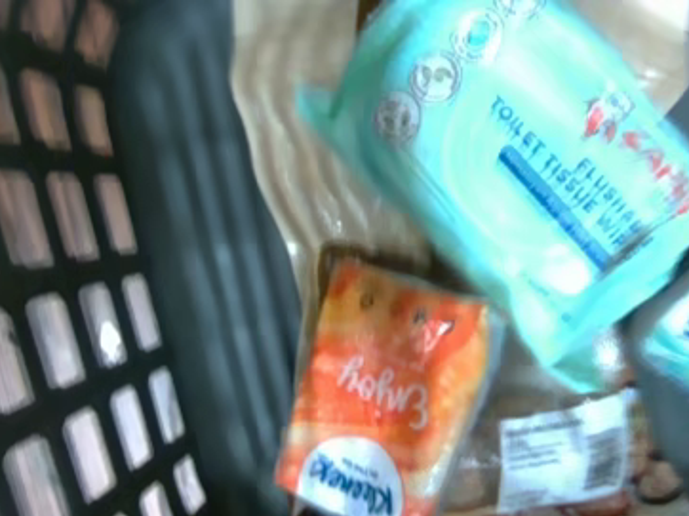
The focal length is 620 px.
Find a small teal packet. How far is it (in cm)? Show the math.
Position in the image: (490, 117)
Endpoints: (437, 248), (625, 67)
Span in pixels = √((625 - 437)² + (248 - 67)²) = 261 px
Actual span ≈ 6.9 cm
Distance from the camera = focal length × actual span / span in pixels = 620 × 6.9 / 261 = 16.4 cm
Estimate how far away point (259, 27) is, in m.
0.208
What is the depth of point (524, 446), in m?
0.208
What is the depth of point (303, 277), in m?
0.212
